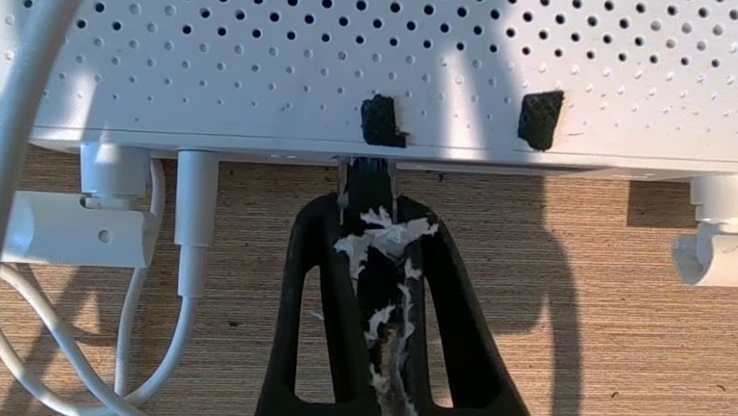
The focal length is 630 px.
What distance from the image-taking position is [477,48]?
118 millimetres

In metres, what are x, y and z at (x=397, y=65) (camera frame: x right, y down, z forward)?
(0.005, -0.026, 0.116)

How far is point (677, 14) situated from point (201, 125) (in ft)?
0.298

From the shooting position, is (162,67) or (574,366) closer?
(162,67)

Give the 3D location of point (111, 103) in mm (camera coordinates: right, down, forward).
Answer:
(-46, -18, 107)

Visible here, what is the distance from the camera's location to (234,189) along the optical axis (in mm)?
147

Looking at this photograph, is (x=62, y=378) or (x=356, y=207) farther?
(x=62, y=378)

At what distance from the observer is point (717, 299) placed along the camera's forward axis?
6.66 inches

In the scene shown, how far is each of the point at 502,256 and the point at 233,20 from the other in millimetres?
88

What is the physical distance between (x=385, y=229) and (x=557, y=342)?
3.02 inches

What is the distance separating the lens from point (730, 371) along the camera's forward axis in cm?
17.1

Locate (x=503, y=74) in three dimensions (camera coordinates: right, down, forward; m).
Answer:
(0.024, -0.024, 0.120)

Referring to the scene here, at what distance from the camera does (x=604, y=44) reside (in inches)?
4.82

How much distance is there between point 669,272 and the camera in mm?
167

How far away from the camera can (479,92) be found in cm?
11.9

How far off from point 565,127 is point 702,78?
2.8 centimetres

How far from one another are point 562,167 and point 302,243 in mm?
53

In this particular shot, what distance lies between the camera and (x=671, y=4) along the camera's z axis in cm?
12.4

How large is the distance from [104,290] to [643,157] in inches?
4.75

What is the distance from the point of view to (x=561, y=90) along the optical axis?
0.401ft

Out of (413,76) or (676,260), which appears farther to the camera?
(676,260)
